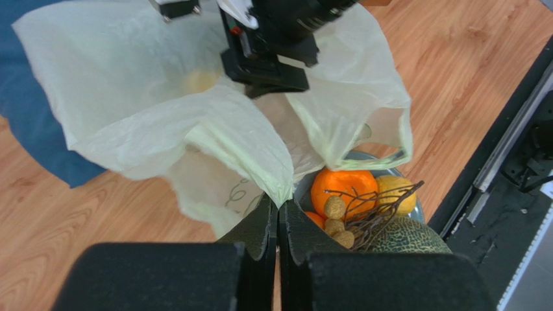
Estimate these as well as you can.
Point to a blue cloth. Not visible? Then just say 'not visible'. [26, 84]
Find a melon and give the pixel. Not visible? Then just say 'not visible'. [409, 238]
